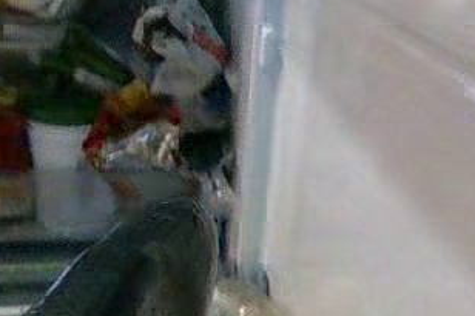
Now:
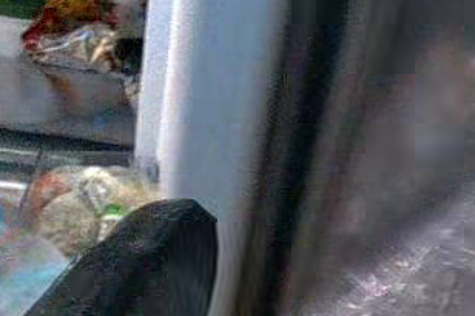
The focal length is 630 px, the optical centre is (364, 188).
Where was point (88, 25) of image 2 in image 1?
[150, 123]
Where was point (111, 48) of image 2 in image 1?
[175, 144]
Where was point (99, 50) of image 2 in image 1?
[163, 147]
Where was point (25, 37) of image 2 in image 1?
[86, 145]
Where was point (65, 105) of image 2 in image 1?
[131, 210]
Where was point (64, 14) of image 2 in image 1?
[123, 116]
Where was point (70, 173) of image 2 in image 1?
hidden
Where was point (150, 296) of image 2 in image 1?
on the gripper
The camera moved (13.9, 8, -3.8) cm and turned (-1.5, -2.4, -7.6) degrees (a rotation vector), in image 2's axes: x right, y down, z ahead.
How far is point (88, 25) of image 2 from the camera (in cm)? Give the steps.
Match in image 1: (150, 123)
Lens distortion: small
With the camera's turn undone = (150, 123) rotated by (1.5, 2.4, 7.6) degrees = (190, 81)
Disparity in x = 190 - 88 = 102 px
Pixels from centre = 190 - 364 = -174 px
Depth = (focal length · move right - pixels from centre · move ahead) / disparity = (630 · 13.9 - (-174) · (-3.8)) / 102 = (8757 - 661.2) / 102 = 8095.8 / 102 = 79.4 cm
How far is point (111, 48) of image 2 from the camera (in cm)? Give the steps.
Match in image 1: (175, 144)
Lens distortion: small
With the camera's turn undone = (175, 144) rotated by (1.5, 2.4, 7.6) degrees = (211, 105)
Disparity in x = 211 - 111 = 100 px
Pixels from centre = 211 - 364 = -153 px
Depth = (focal length · move right - pixels from centre · move ahead) / disparity = (630 · 13.9 - (-153) · (-3.8)) / 100 = (8757 - 581.4) / 100 = 8175.6 / 100 = 81.8 cm
